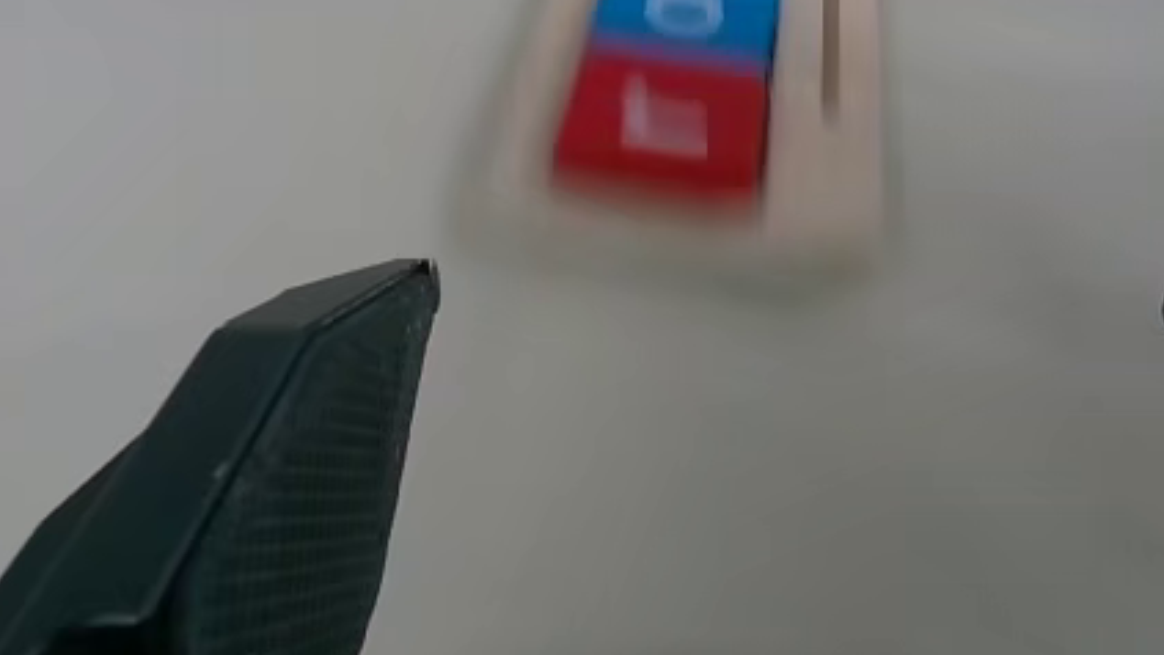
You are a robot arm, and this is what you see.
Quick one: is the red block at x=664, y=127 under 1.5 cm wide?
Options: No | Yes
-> No
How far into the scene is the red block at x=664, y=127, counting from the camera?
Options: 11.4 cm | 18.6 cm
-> 18.6 cm
